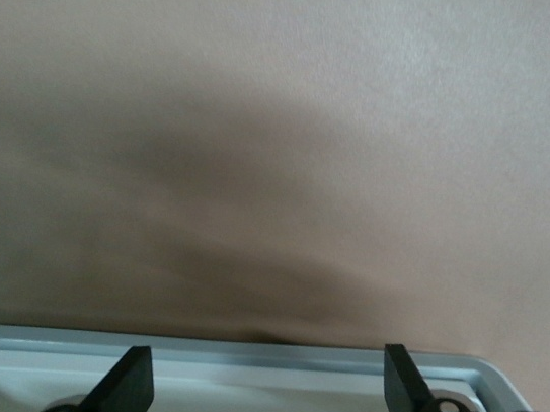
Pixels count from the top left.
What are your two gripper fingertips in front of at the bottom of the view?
A pale object with a grey rim
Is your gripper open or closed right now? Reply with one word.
Open
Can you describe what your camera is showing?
Two black gripper fingers reach in at the bottom over a pale object with a raised light grey rim, and a plain brownish-beige surface with soft shadows fills the rest of the view.
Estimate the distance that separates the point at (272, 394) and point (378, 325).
6.0 cm
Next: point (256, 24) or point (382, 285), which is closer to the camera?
point (256, 24)
